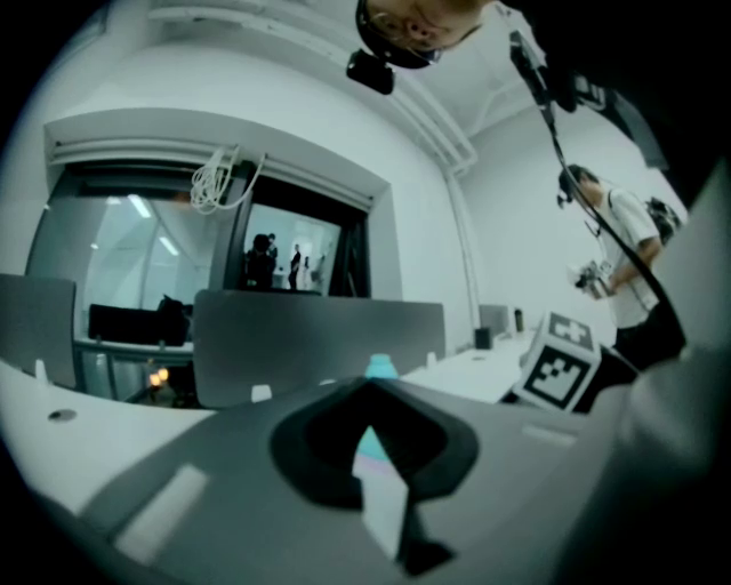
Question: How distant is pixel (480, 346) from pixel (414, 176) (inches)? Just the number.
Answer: 51.6

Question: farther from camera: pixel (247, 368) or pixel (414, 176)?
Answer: pixel (414, 176)

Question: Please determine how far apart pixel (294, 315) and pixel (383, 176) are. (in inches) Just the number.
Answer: 38.3

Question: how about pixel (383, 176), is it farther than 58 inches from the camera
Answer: Nope

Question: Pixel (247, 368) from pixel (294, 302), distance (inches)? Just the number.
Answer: 6.7

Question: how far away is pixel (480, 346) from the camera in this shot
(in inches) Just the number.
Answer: 30.9

